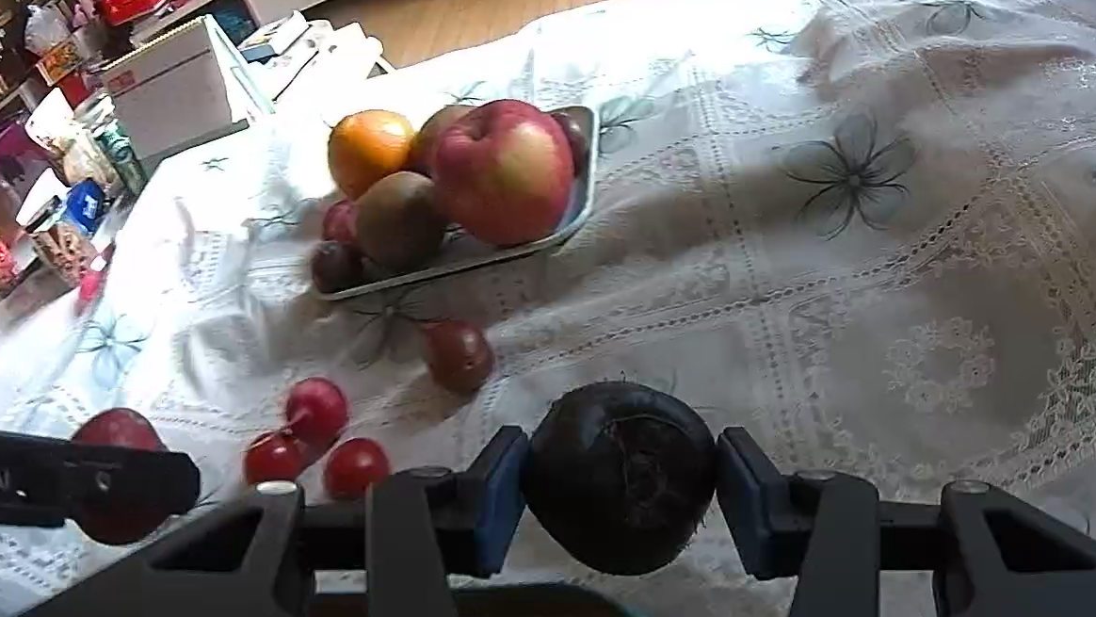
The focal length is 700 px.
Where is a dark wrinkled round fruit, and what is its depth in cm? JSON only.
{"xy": [617, 479], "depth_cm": 12.0}
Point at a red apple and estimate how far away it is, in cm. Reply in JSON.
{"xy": [502, 165], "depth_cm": 34.4}
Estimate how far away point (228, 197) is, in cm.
54.6
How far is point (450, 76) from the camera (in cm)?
63.3
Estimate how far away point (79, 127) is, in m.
1.035
